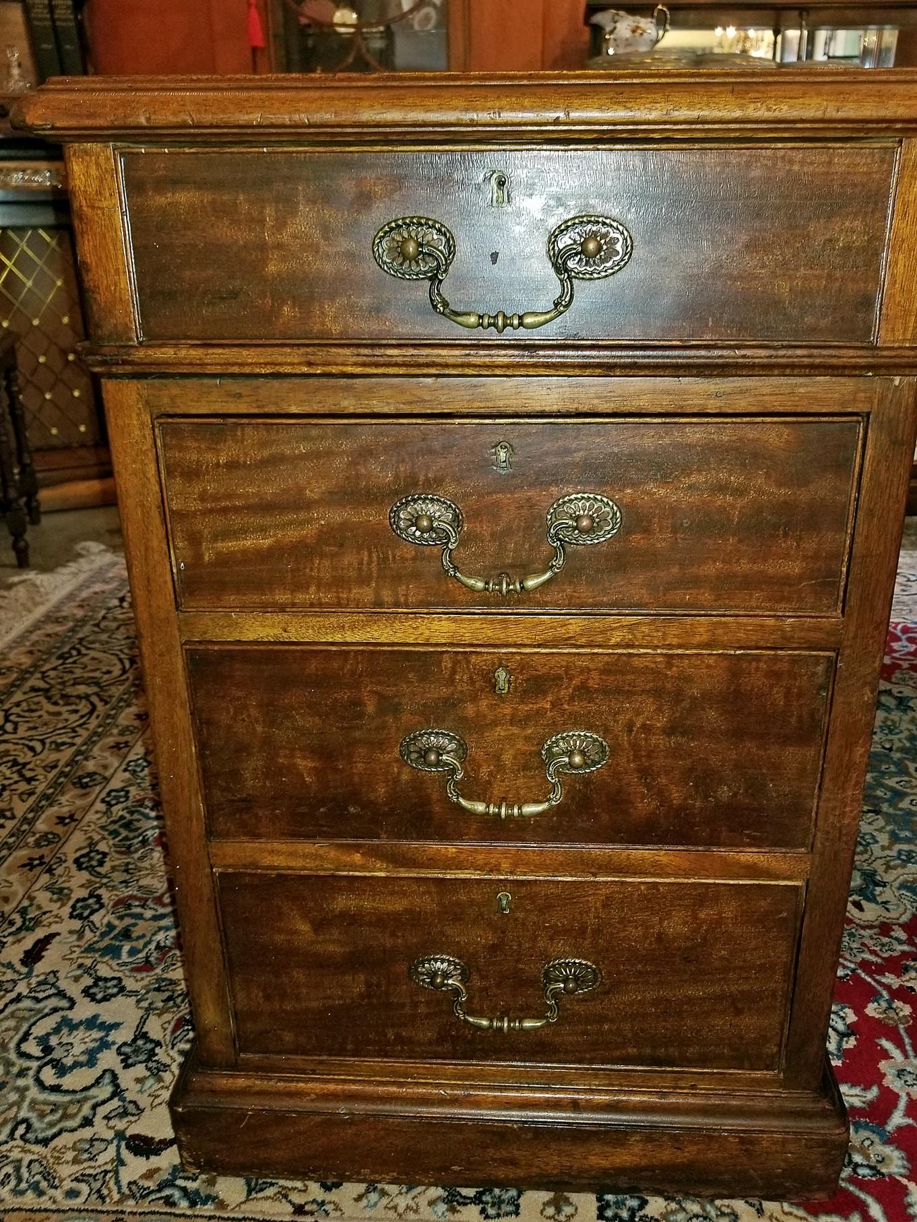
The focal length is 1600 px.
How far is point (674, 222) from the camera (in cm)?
77.4
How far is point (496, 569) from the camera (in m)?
0.850
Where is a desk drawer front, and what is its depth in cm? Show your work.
Pixel: (660, 201)
Opposite edges: (135, 243), (880, 243)
Span in the image = 880 - 135 = 745 px
Actual span ≈ 36.5 cm
Depth = focal length × actual span / span in the image = 1600 × 36.5 / 745 = 78.4 cm
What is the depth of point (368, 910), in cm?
94.5
